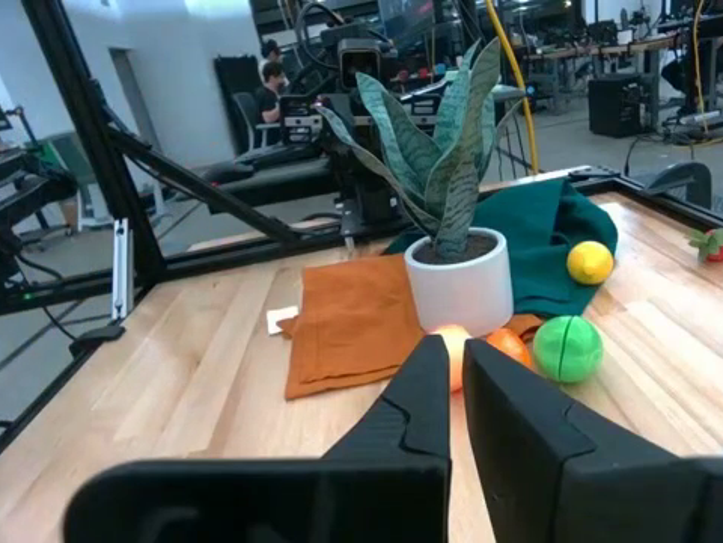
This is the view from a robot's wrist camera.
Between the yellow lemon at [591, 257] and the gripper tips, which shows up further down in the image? The gripper tips.
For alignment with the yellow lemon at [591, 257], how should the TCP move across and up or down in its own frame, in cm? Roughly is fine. Right: 18 cm, down: 10 cm.
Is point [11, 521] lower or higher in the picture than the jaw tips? Lower.
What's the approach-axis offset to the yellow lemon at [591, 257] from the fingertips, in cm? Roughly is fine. Roughly 37 cm.
